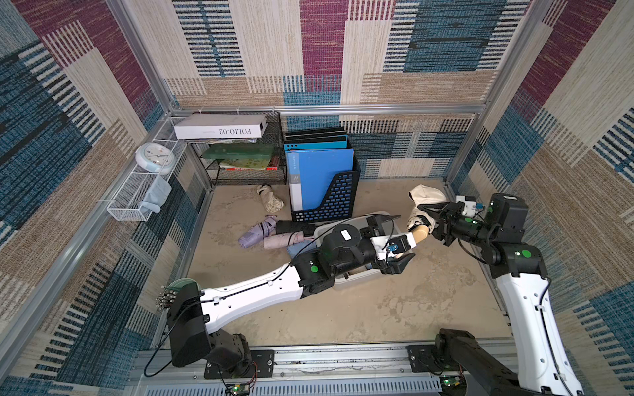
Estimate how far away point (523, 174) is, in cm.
81.5
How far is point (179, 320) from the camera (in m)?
0.45
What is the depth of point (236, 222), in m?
1.09
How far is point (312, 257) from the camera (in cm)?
53.6
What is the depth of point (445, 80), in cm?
89.8
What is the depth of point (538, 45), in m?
0.75
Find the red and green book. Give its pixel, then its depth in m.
(272, 164), 1.035 m
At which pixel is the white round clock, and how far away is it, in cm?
(158, 158), 76.6 cm
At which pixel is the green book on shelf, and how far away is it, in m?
(221, 151), 0.994 m
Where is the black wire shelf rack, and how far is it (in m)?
(262, 160), 1.040 m
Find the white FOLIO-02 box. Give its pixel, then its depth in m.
(255, 125), 0.806 m
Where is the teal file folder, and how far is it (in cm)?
(339, 141), 95.6 cm
